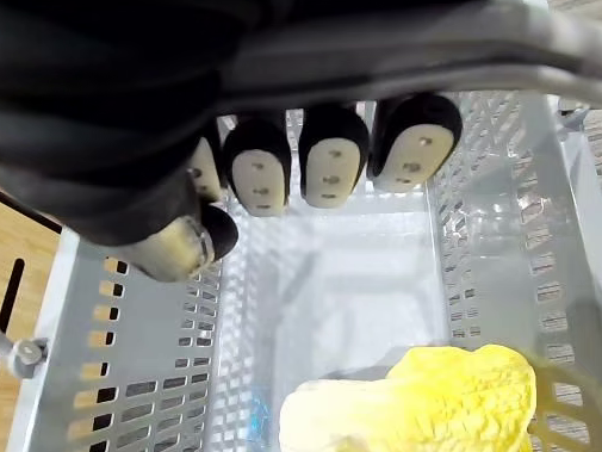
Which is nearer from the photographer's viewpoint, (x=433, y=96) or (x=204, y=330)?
(x=433, y=96)

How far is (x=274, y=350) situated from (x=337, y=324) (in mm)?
63

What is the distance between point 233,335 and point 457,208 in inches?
8.82

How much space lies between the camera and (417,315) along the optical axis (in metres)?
0.326

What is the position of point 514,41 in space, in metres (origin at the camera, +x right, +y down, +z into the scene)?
(0.036, -0.031, 0.064)

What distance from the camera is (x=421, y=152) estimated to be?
0.307 ft

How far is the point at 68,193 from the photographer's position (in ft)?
0.187

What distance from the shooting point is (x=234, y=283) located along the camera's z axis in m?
0.358

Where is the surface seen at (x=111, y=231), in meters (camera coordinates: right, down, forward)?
(-0.038, 0.001, 0.068)

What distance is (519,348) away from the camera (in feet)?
0.649

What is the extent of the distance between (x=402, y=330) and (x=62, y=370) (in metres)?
0.259

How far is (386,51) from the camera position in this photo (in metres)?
0.064

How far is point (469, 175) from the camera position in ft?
0.830

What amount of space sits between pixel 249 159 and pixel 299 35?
35 millimetres

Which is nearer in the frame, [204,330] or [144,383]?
[144,383]

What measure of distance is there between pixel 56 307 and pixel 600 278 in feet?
0.763

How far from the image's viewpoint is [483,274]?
0.780ft

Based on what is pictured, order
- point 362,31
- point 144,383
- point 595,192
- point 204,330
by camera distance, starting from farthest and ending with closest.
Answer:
point 204,330 > point 144,383 > point 595,192 > point 362,31

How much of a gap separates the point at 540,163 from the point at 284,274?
234 millimetres

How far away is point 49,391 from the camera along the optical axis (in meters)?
0.156

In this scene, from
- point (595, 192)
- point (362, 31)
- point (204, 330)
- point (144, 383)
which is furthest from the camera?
point (204, 330)

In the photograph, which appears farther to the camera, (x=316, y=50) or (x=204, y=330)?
(x=204, y=330)

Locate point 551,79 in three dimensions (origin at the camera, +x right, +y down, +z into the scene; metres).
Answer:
(0.045, -0.027, 0.070)
